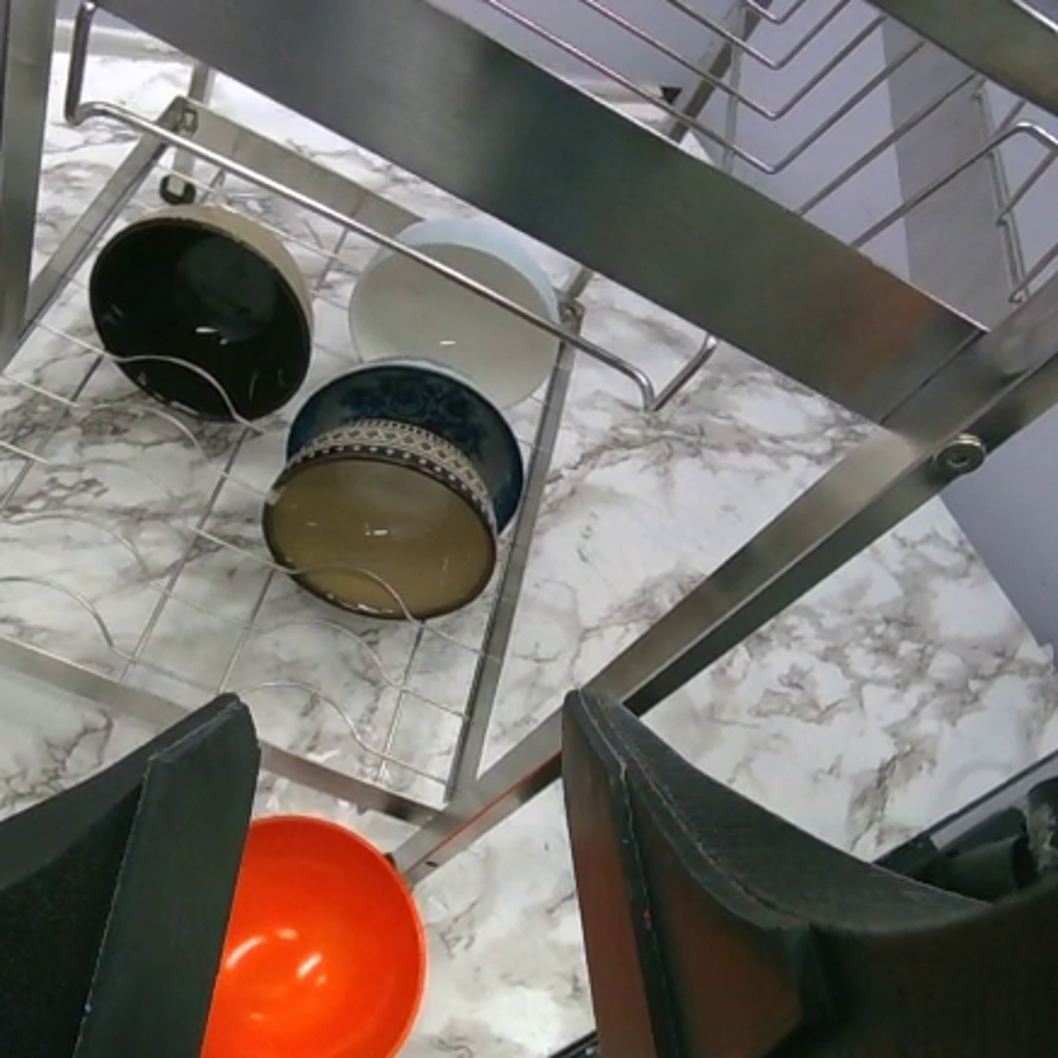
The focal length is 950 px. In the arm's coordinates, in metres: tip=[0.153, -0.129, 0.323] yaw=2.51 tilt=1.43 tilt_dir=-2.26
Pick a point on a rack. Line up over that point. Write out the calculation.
Rack: pixel (911, 151)
Where the gripper would land: (158, 998)
Gap right in the picture: about 0.131 m
Gap up in the picture: about 0.174 m
Picture right, in the arm's axes = (cos(yaw), sin(yaw)) = (cos(2.51), sin(2.51)) = (-0.807, 0.590)
Picture up, in the arm's axes = (-sin(yaw), cos(yaw)) = (-0.590, -0.807)
Move = gap right * picture right + gap up * picture up = 0.131 * (-0.807, 0.590) + 0.174 * (-0.590, -0.807) = (-0.208, -0.063) m
Target = tip + move = (0.153, -0.129) + (-0.208, -0.063) = (-0.055, -0.192) m
Length of the move = sqrt((-0.208)^2 + (-0.063)^2) = 0.217 m
Lined up to begin with (within 0.02 m)? 0.217 >= 0.02, so no
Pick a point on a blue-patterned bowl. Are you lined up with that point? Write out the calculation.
Blue-patterned bowl: pixel (422, 393)
Where the gripper would land: (158, 998)
Gap right in the picture: about 0.067 m
Gap up in the picture: about 0.249 m
Picture right, in the arm's axes = (cos(yaw), sin(yaw)) = (cos(2.51), sin(2.51)) = (-0.807, 0.590)
Picture up, in the arm's axes = (-sin(yaw), cos(yaw)) = (-0.590, -0.807)
Move = gap right * picture right + gap up * picture up = 0.067 * (-0.807, 0.590) + 0.249 * (-0.590, -0.807) = (-0.201, -0.161) m
Target = tip + move = (0.153, -0.129) + (-0.201, -0.161) = (-0.048, -0.290) m
Length of the move = sqrt((-0.201)^2 + (-0.161)^2) = 0.258 m
Lined up (within 0.02 m)? 0.258 >= 0.02, so no
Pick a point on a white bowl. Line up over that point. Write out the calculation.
White bowl: pixel (410, 308)
Where the gripper would land: (158, 998)
Gap right in the picture: about 0.075 m
Gap up in the picture: about 0.352 m
Picture right, in the arm's axes = (cos(yaw), sin(yaw)) = (cos(2.51), sin(2.51)) = (-0.807, 0.590)
Picture up, in the arm's axes = (-sin(yaw), cos(yaw)) = (-0.590, -0.807)
Move = gap right * picture right + gap up * picture up = 0.075 * (-0.807, 0.590) + 0.352 * (-0.590, -0.807) = (-0.268, -0.240) m
Target = tip + move = (0.153, -0.129) + (-0.268, -0.240) = (-0.115, -0.369) m
Length of the move = sqrt((-0.268)^2 + (-0.240)^2) = 0.360 m
Lined up to begin with (within 0.02 m)? 0.360 >= 0.02, so no
